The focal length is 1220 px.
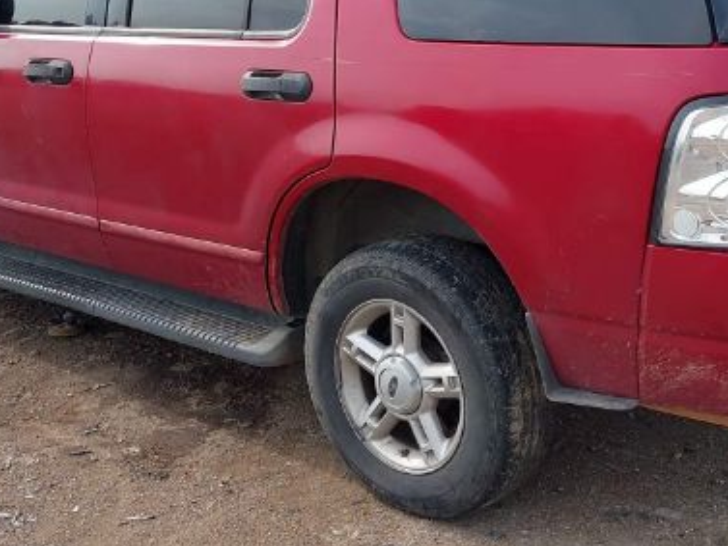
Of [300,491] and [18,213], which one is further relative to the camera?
[18,213]

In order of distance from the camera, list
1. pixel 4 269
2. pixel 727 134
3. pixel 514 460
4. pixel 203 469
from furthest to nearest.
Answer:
pixel 4 269 > pixel 203 469 > pixel 514 460 > pixel 727 134

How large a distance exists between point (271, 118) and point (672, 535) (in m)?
1.61

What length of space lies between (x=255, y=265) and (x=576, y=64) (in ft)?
4.25

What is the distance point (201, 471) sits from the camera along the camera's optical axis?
3875 mm

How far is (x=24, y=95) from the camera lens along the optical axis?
4.30 metres

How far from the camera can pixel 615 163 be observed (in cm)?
274

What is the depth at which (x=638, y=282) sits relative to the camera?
2788 millimetres

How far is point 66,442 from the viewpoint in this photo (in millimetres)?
4115

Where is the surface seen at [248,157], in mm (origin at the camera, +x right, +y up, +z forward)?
(-338, 340, 3572)

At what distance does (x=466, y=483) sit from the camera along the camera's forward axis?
10.8 ft

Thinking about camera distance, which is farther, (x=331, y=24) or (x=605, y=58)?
(x=331, y=24)

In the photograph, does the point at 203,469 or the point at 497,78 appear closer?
the point at 497,78

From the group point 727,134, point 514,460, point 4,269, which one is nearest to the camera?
point 727,134

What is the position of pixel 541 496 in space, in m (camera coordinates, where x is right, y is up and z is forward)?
(0.52, -0.65, 3.58)

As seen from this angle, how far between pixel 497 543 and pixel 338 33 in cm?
145

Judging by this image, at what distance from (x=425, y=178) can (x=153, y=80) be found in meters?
1.12

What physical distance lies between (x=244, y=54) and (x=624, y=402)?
4.89ft

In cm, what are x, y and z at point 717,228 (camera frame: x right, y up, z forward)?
(78, 10, 266)

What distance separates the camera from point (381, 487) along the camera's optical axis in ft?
11.6

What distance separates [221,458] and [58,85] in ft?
4.48

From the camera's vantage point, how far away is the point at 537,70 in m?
2.88

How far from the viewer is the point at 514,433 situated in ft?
10.4
